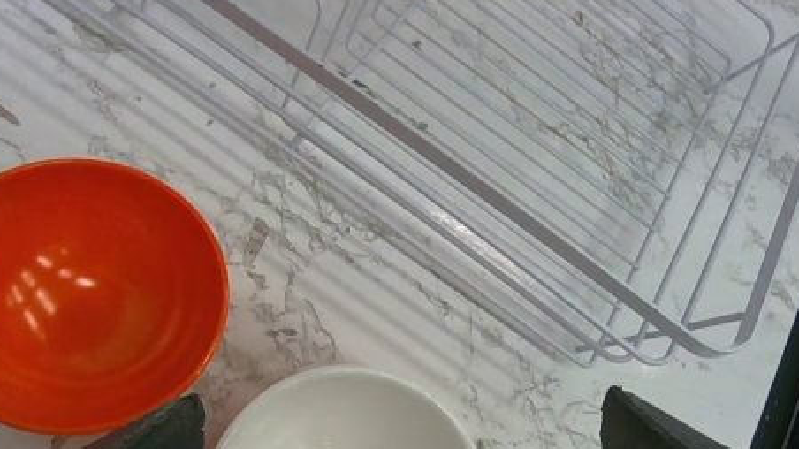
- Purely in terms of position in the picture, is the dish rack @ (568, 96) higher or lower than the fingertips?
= higher
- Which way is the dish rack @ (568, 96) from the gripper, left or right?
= right
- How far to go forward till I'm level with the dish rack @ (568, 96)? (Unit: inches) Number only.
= 12.4
